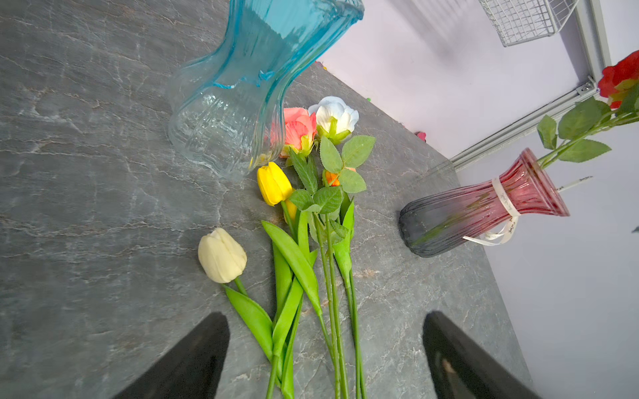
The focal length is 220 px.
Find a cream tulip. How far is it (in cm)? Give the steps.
Pixel: (222, 255)
Edge pixels: (207, 234), (236, 278)
Size in the image = sqrt((236 - 207)**2 + (278 - 234)**2) = 53 px
Actual size ~ 4.4 cm
Distance = focal length * actual size / size in the image = 220 * 4.4 / 53 = 18.3 cm
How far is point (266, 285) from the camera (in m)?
0.237
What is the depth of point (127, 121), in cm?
21.6
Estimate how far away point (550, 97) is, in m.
0.634
